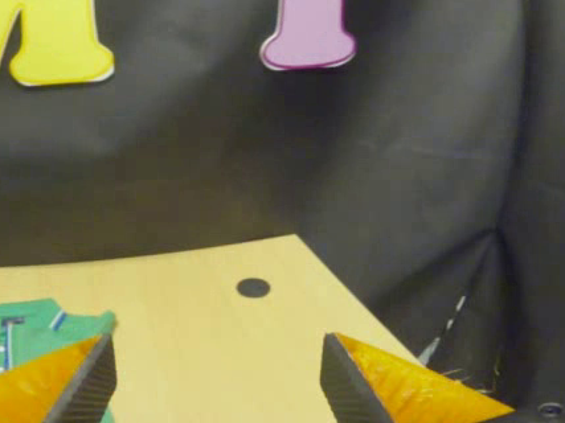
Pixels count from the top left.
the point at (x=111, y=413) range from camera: 39.0 centimetres.
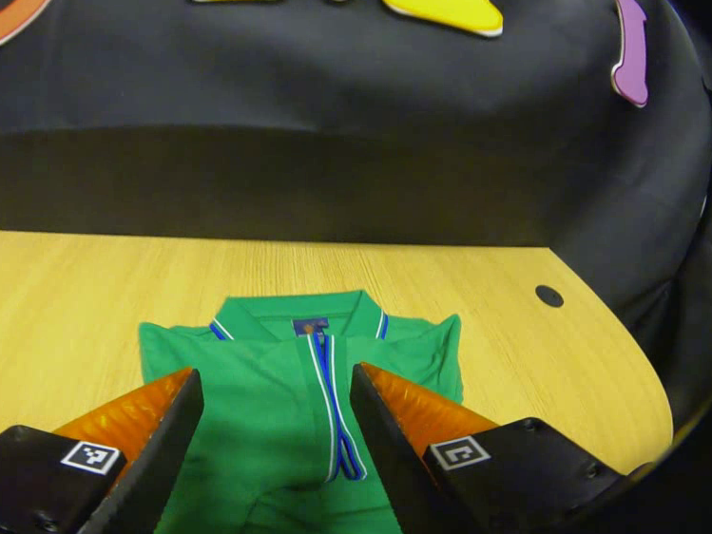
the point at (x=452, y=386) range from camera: 22.5 centimetres.
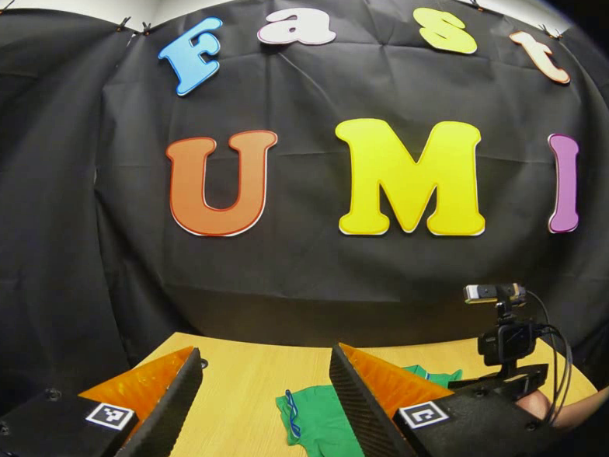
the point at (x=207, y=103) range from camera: 49.2 centimetres.
